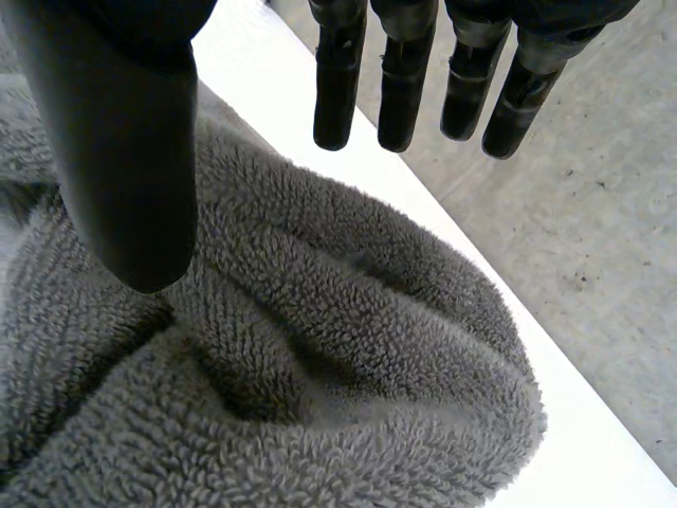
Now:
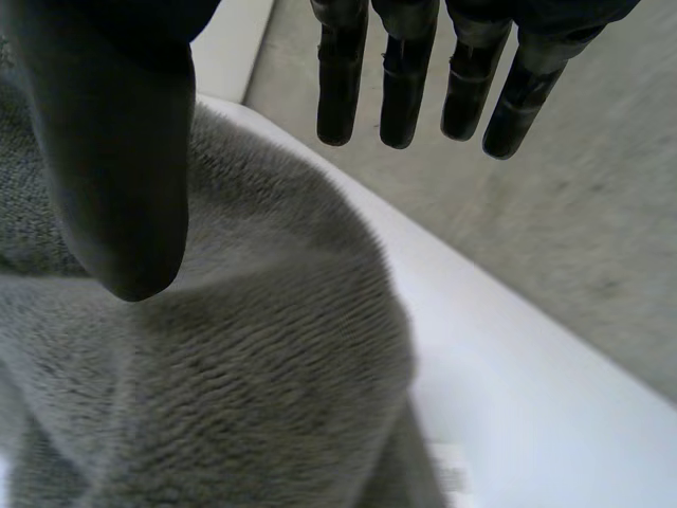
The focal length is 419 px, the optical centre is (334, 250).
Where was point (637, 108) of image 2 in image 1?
[668, 114]
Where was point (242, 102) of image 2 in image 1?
[266, 1]
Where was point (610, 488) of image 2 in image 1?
[536, 453]
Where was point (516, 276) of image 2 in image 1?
[497, 251]
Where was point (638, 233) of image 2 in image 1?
[626, 237]
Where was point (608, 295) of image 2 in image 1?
[578, 289]
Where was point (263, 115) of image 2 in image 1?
[285, 22]
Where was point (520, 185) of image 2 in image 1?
[529, 163]
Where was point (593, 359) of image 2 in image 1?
[547, 343]
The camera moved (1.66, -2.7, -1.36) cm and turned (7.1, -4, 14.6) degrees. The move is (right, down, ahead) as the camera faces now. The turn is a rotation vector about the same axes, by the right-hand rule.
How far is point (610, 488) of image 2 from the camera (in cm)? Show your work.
Match in image 1: (536, 453)
Lens distortion: small
Without the rotation = (536, 453) rotated by (-7.1, 4, -14.6) degrees = (645, 462)
Shift in x = 645 - 610 = 35 px
Pixels from centre = 645 - 334 = 311 px
Depth = (focal length * move right - pixels from centre * move ahead) / shift = (419 * 1.66 - 311 * (-1.36)) / 35 = (695.54 - (-422.96)) / 35 = 1118.5 / 35 = 32.0 cm
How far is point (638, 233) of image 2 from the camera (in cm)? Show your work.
Match in image 1: (626, 237)
Lens distortion: small
Without the rotation = (626, 237) rotated by (-7.1, 4, -14.6) degrees = (662, 209)
Shift in x = 662 - 638 = 24 px
Pixels from centre = 662 - 334 = 328 px
Depth = (focal length * move right - pixels from centre * move ahead) / shift = (419 * 1.66 - 328 * (-1.36)) / 24 = (695.54 - (-446.08)) / 24 = 1141.62 / 24 = 47.6 cm
